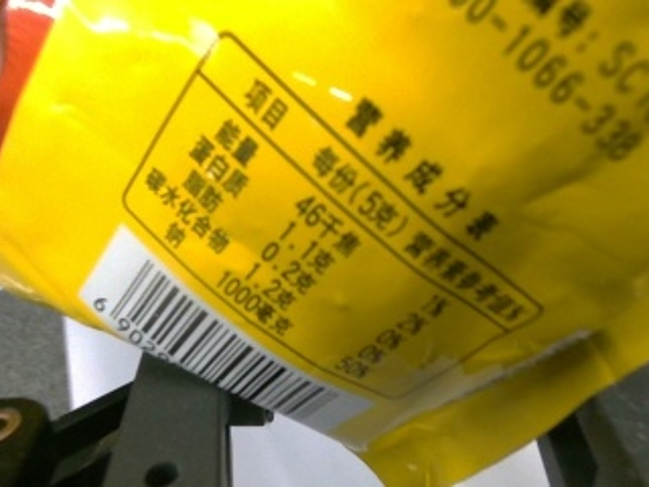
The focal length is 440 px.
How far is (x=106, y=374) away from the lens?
0.17 meters

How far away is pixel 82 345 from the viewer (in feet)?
0.60

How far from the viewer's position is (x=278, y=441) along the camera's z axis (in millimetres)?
149

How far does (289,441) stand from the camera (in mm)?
149

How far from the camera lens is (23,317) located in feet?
3.51

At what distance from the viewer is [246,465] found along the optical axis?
0.479 ft

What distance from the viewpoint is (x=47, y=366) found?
977 millimetres
